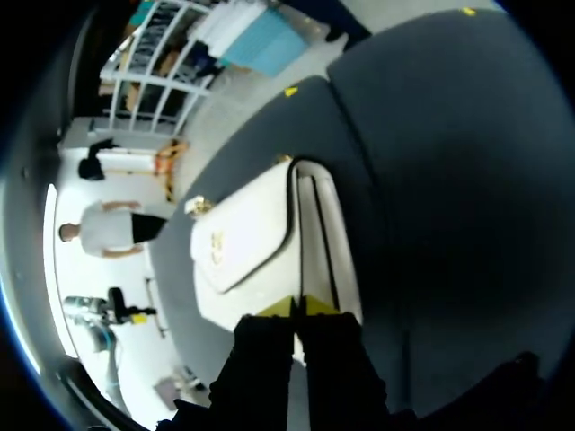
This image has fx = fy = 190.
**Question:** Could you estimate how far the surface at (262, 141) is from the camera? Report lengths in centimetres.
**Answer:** About 21.8 cm.

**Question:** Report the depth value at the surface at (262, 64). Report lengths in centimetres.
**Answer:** About 111.5 cm.

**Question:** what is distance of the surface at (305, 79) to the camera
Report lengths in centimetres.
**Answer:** About 17.5 cm.

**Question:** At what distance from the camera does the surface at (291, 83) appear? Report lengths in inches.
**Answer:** About 46.7 in.

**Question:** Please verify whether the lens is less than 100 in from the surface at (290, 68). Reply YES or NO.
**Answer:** YES.

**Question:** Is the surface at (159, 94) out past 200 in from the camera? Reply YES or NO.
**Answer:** NO.

